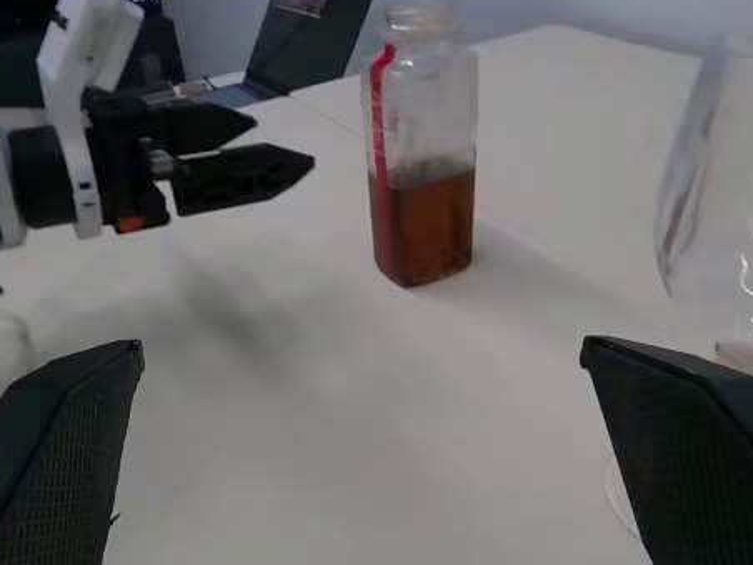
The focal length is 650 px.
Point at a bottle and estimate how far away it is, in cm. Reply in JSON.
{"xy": [418, 89], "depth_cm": 31.5}
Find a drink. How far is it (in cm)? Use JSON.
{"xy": [423, 239], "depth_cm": 36.2}
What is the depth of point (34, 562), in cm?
6.3
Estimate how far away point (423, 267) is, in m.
0.375
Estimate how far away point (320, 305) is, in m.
0.384
